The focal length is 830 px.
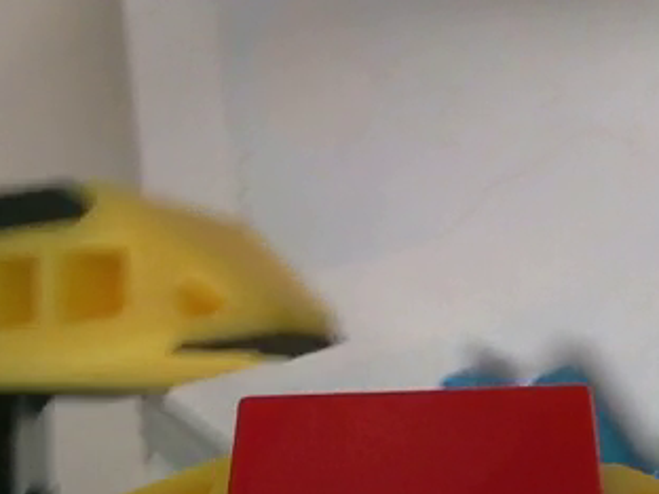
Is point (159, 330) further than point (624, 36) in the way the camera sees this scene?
No

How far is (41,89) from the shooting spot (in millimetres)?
769

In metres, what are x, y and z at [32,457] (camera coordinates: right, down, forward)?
(-0.059, 0.042, 0.176)

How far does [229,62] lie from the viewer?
0.569 metres

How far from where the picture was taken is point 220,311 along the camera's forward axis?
0.112 m

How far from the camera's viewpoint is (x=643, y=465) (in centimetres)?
32.0

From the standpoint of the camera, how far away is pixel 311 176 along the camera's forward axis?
50.0cm

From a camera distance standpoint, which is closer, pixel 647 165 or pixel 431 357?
pixel 647 165

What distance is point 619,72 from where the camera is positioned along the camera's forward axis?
296mm

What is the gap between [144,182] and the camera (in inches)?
29.91

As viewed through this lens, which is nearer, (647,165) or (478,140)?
(647,165)

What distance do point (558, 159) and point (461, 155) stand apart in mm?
60

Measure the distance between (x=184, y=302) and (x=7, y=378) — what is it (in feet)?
0.095

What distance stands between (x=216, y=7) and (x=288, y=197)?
5.81 inches

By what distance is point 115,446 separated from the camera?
2.847 feet

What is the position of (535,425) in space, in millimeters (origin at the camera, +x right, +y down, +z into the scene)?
(19, 16, 74)

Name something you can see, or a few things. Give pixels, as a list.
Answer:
- blue bricks (486,378)

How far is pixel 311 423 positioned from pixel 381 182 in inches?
14.45
